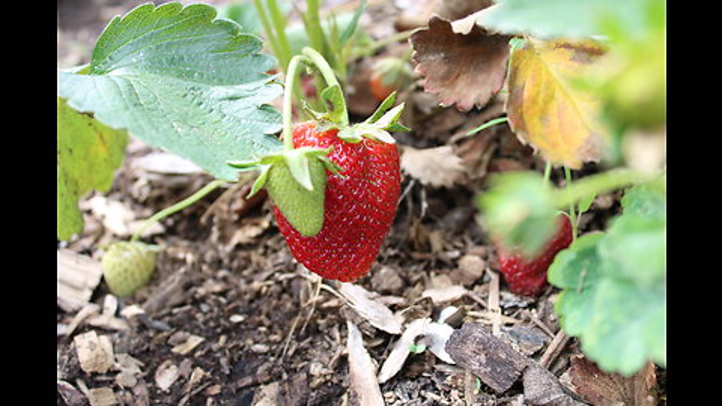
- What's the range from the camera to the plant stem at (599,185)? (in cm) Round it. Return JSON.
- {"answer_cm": 24}
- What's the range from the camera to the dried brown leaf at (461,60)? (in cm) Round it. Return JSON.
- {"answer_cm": 38}
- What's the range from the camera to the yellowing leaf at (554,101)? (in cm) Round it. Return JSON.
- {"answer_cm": 34}
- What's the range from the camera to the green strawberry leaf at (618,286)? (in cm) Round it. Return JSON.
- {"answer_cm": 26}
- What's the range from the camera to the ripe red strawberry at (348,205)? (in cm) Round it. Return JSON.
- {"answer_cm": 35}
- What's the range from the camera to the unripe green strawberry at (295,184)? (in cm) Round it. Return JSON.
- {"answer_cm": 32}
